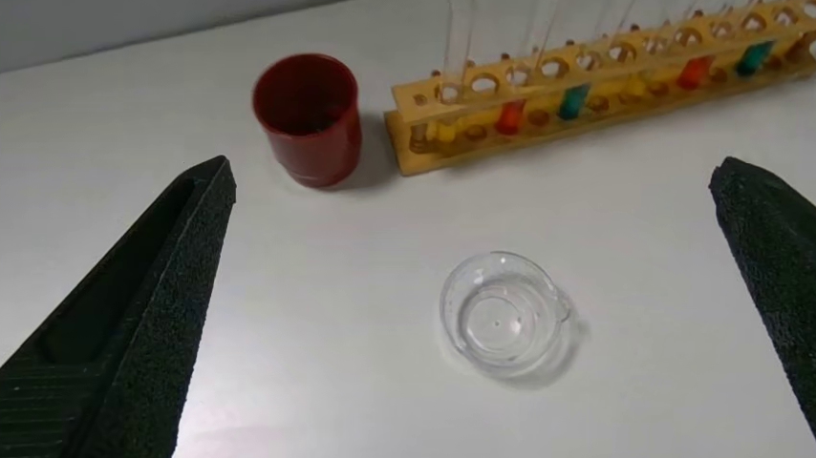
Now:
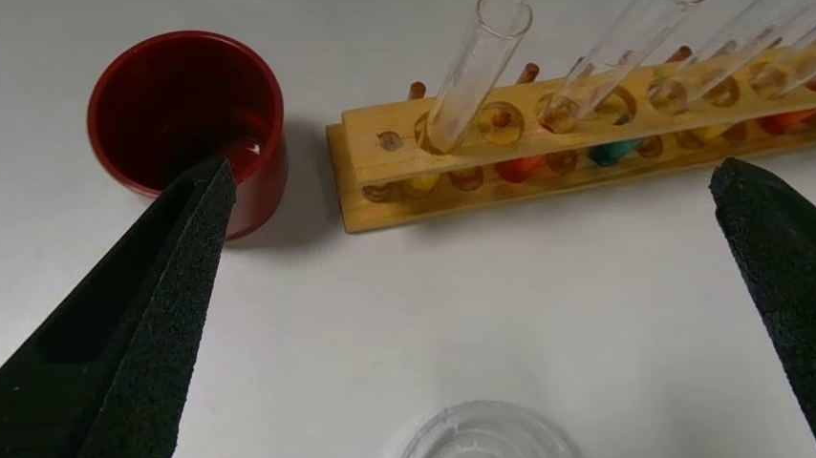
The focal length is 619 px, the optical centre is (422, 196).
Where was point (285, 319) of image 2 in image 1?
[367, 229]
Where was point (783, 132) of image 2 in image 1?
[695, 87]
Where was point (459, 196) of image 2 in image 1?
[473, 145]
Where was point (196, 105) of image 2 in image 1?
[305, 102]
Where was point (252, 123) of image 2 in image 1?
[338, 113]
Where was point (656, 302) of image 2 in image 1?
[613, 204]
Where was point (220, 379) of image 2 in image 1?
[330, 265]
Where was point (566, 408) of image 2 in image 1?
[554, 271]
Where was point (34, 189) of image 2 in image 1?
hidden
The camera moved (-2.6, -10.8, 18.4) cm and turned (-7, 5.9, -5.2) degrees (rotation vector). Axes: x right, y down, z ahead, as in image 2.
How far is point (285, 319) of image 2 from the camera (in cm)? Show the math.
In image 1: (367, 229)
Lens distortion: small
Without the rotation = (367, 229) rotated by (7, -5.9, 5.2) degrees = (302, 145)
Shift in y = 145 - 319 = -174 px
Pixels from centre = 145 - 196 = -51 px
Depth = (focal length × move down - pixels from centre × move ahead) / shift = (619 × (-10.8) - (-51) × 18.4) / (-174) = (-6685.2 - (-938.4)) / (-174) = -5746.8 / (-174) = 33.0 cm
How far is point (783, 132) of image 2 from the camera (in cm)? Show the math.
In image 1: (695, 87)
Lens distortion: small
Without the rotation = (695, 87) rotated by (7, -5.9, 5.2) degrees = (640, 35)
Shift in x = 640 - 783 = -143 px
Pixels from centre = 640 - 422 = 218 px
Depth = (focal length × move right - pixels from centre × move ahead) / shift = (619 × (-2.6) - 218 × 18.4) / (-143) = (-1609.4 - 4011.2) / (-143) = -5620.6 / (-143) = 39.3 cm
